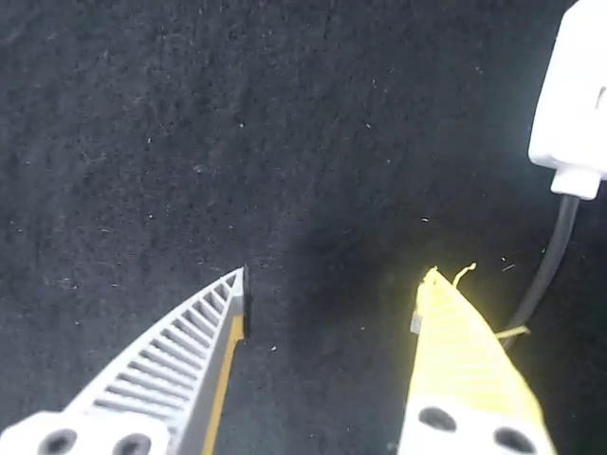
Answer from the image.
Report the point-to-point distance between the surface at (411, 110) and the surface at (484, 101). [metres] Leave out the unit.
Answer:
0.023
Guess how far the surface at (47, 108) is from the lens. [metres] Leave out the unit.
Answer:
0.151
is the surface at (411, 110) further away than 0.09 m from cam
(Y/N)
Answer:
Y
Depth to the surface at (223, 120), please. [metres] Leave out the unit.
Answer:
0.145
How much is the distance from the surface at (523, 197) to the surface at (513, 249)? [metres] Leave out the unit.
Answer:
0.017
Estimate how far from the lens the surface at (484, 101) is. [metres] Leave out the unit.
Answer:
0.137
